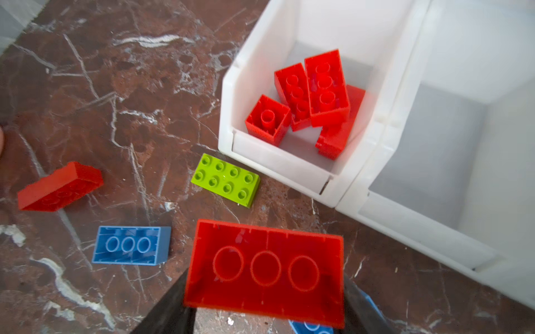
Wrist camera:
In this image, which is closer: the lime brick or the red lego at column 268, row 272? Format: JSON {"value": "red lego"}
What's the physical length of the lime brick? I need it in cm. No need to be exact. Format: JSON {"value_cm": 7}
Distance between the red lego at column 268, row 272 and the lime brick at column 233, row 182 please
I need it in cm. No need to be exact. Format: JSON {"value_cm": 12}
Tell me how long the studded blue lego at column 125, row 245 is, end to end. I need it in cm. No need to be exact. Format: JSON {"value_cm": 7}
